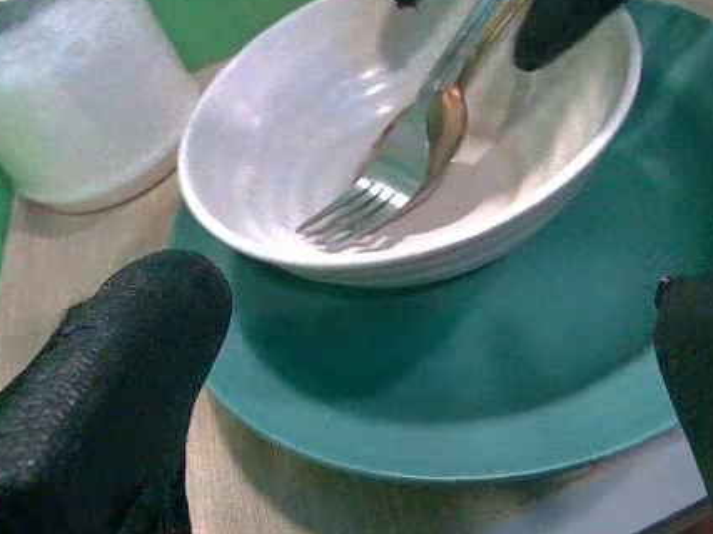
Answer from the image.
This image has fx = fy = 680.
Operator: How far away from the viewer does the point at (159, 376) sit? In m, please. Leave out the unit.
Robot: 0.077
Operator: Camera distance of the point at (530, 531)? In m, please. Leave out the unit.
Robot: 0.190
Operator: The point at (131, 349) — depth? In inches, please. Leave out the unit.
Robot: 2.8
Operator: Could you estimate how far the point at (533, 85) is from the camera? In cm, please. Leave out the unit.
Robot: 24.3
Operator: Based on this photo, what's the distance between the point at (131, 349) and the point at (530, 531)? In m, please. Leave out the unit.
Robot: 0.152
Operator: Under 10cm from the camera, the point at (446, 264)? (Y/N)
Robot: N.
